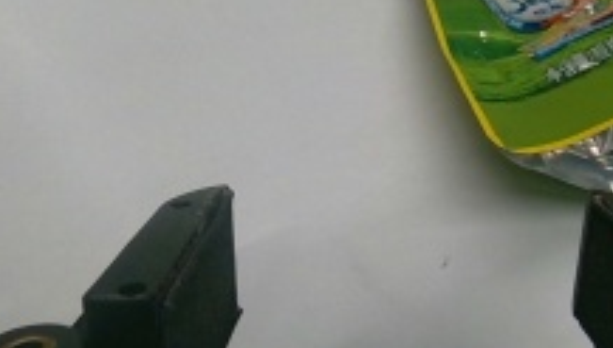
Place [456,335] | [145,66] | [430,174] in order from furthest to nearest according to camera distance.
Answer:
[145,66] → [430,174] → [456,335]

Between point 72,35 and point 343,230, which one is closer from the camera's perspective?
point 343,230

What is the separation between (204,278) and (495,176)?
0.094 metres

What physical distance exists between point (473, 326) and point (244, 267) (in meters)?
0.050

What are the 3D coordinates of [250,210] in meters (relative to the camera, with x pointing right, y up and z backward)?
(-0.013, -0.009, -0.144)

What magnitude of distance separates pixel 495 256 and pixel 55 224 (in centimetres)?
10.0

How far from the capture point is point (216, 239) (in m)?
0.088

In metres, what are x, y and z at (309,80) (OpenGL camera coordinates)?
(0.001, 0.026, -0.175)

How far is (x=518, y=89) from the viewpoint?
14.3cm

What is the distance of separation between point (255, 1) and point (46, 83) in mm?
69

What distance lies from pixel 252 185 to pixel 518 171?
0.220 feet

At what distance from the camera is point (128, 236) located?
0.139 meters

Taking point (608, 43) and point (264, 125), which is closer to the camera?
point (608, 43)

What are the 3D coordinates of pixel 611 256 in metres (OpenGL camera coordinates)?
(0.043, -0.012, -0.084)

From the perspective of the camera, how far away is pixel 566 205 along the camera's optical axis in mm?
146

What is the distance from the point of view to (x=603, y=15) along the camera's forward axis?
6.05 inches

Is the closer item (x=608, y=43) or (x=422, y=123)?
(x=608, y=43)

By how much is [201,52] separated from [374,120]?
0.185 ft

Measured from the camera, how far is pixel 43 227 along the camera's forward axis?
14.0 centimetres

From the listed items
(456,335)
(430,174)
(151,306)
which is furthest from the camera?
(430,174)

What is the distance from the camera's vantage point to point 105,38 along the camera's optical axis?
0.187 meters

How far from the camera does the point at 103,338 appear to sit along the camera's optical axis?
6.8cm

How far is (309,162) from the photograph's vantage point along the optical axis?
15.4cm
